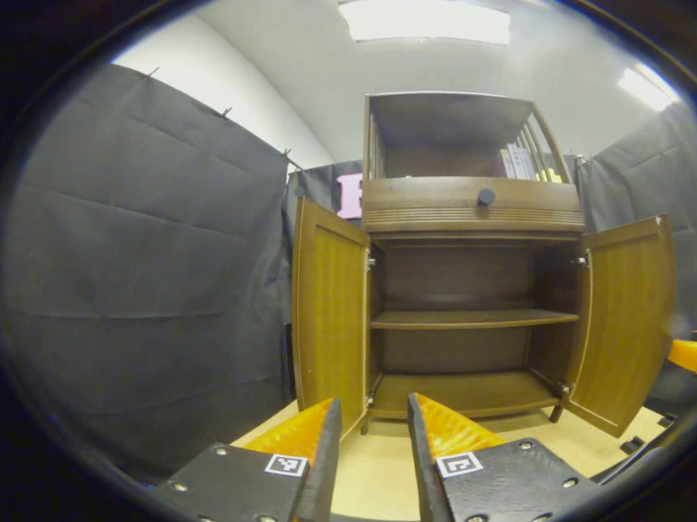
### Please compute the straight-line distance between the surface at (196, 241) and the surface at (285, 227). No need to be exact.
0.78 m.

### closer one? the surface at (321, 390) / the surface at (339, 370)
The surface at (321, 390).

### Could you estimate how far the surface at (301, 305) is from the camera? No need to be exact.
0.38 m.

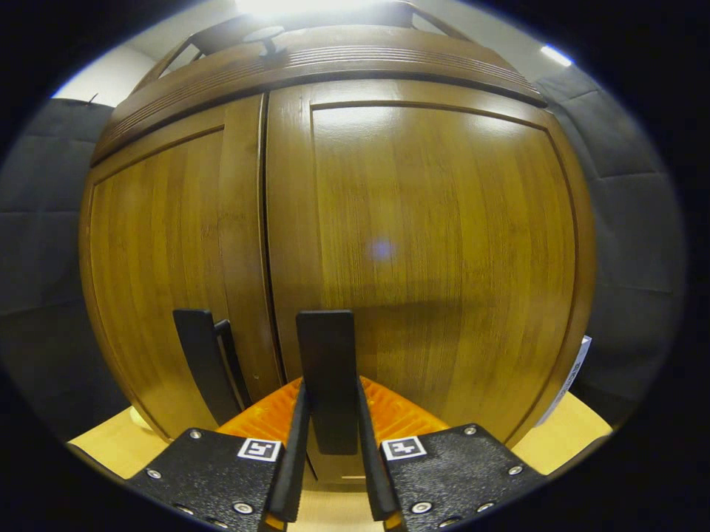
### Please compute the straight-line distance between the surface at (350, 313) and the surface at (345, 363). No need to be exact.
0.03 m.

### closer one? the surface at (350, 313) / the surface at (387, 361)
The surface at (350, 313).

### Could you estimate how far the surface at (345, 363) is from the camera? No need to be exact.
0.12 m.

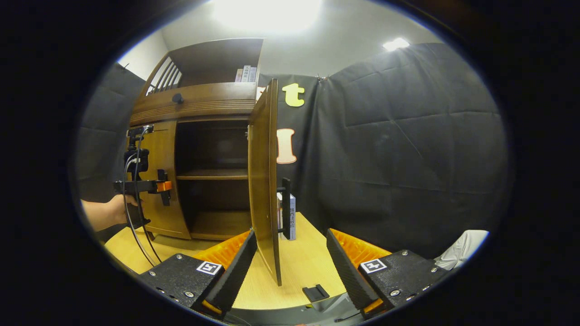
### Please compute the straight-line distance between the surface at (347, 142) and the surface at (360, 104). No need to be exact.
0.30 m.

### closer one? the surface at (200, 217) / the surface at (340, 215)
The surface at (200, 217).

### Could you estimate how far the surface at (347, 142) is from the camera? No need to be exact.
0.86 m.

